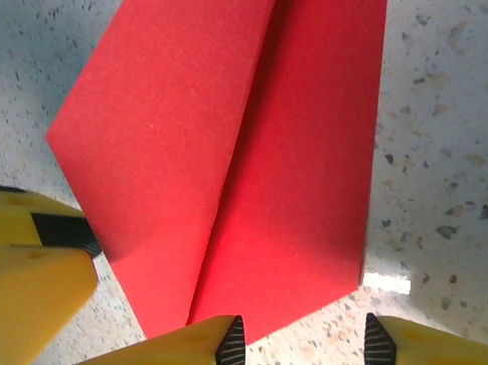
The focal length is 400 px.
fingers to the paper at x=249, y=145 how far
About 56 mm
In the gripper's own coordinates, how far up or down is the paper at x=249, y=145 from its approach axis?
Up: 32 mm
